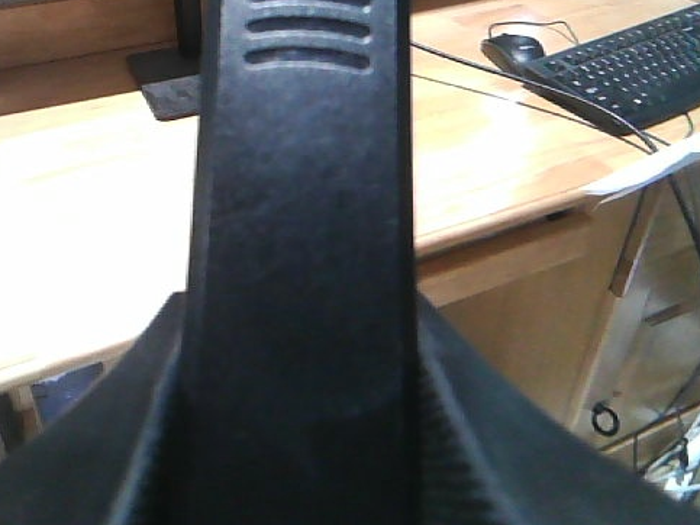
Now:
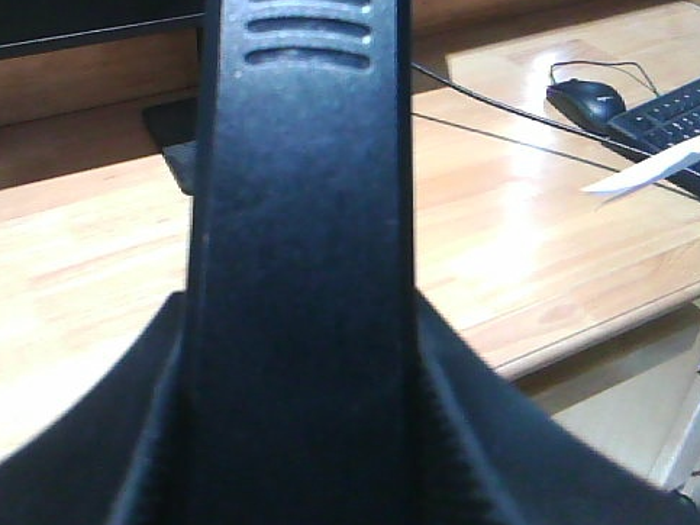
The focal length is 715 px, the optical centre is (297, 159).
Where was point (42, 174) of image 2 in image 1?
[38, 105]
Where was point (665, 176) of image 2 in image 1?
[566, 107]
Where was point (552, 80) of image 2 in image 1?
[489, 35]
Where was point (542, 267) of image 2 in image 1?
[451, 175]
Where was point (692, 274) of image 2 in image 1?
[575, 181]
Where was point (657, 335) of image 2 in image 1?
[549, 235]
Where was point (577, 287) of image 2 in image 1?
[477, 189]
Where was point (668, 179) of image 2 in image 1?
[568, 109]
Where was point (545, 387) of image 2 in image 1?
[447, 269]
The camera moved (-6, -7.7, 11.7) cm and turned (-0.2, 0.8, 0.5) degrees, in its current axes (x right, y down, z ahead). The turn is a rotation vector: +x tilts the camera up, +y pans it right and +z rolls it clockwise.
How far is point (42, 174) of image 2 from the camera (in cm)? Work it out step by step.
In image 1: (38, 105)
Lens distortion: small
Corrected for the turn = (38, 105) rotated by (0.2, -0.8, -0.5) degrees = (26, 105)
Parallax in y = 105 - 174 = -69 px
Pixels from centre = 105 - 159 = -54 px
Depth = (focal length * move down - pixels from centre * move ahead) / parallax = (715 * (-7.7) - (-54) * 11.7) / (-69) = (-5505.5 - (-631.8)) / (-69) = -4873.7 / (-69) = 70.6 cm
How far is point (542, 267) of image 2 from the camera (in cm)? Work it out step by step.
In image 1: (451, 175)
Lens distortion: small
Corrected for the turn = (451, 175) rotated by (0.2, -0.8, -0.5) degrees = (441, 171)
Parallax in x = 441 - 542 = -101 px
Pixels from centre = 441 - 297 = 144 px
Depth = (focal length * move right - pixels from centre * move ahead) / parallax = (715 * (-6) - 144 * 11.7) / (-101) = (-4290 - 1684.8) / (-101) = -5974.8 / (-101) = 59.2 cm
